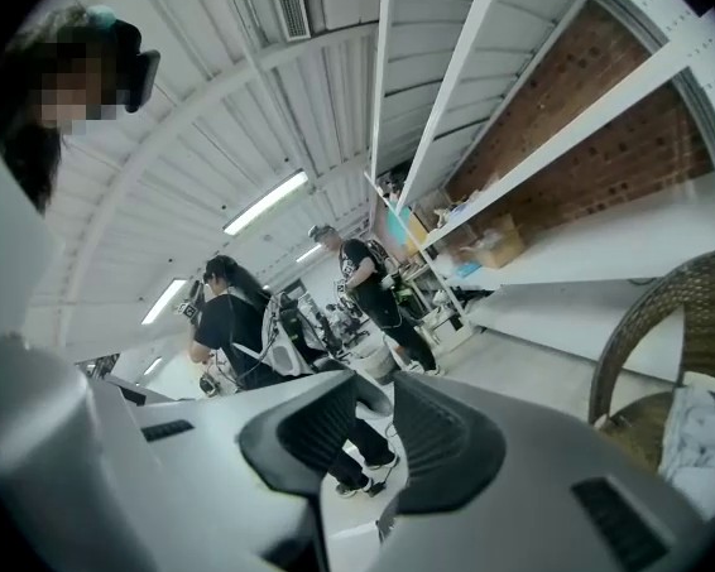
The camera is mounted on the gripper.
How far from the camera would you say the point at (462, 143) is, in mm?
Estimated at 1021mm.

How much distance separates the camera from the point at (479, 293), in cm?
Around 231.5cm.

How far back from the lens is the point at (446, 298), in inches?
About 97.5in.

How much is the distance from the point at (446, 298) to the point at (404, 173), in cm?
Somewhere around 174.7cm.

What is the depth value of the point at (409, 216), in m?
1.857m.

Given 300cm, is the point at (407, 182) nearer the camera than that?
Yes

